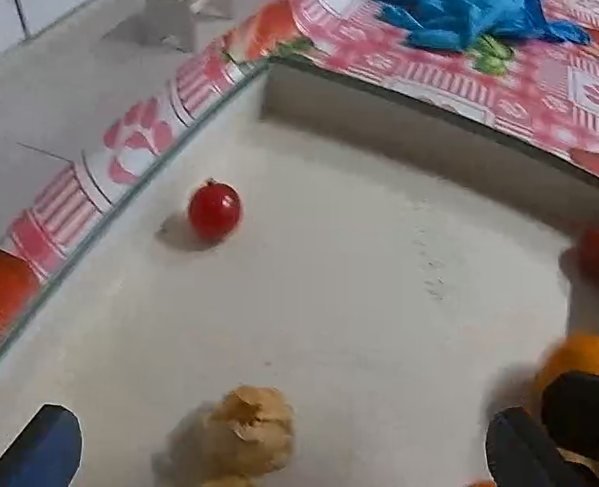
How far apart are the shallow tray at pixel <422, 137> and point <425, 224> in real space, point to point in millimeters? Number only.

48

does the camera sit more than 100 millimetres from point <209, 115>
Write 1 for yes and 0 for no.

1

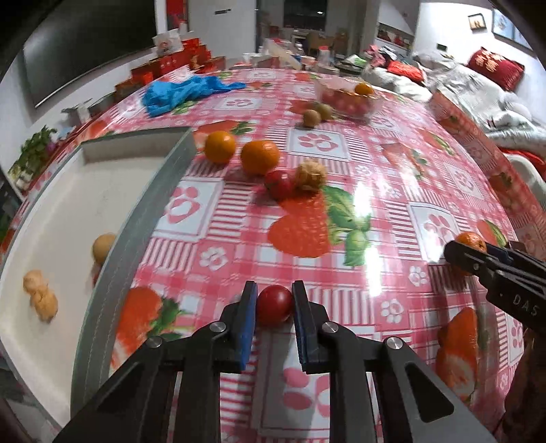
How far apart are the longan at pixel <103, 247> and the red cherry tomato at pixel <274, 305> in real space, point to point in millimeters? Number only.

123

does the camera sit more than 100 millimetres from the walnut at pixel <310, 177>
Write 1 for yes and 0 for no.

1

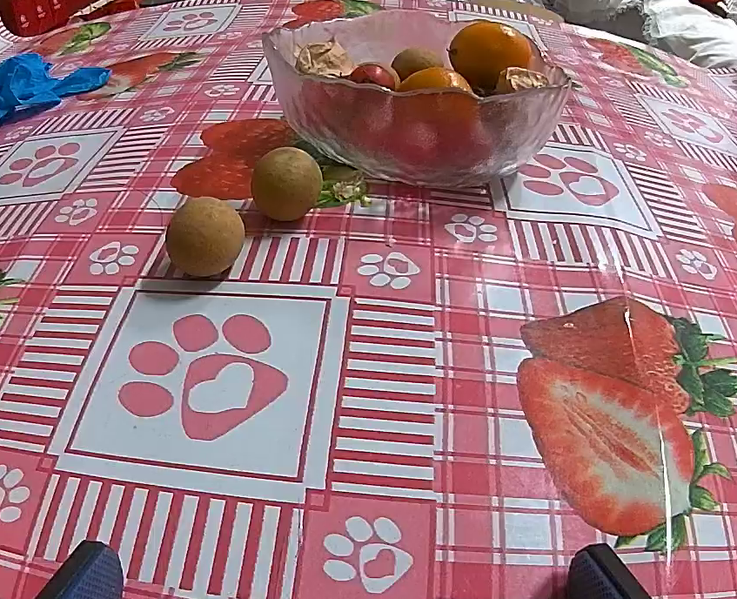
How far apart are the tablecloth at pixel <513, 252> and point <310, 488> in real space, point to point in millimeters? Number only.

112

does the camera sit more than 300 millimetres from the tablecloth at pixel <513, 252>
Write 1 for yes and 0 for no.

0

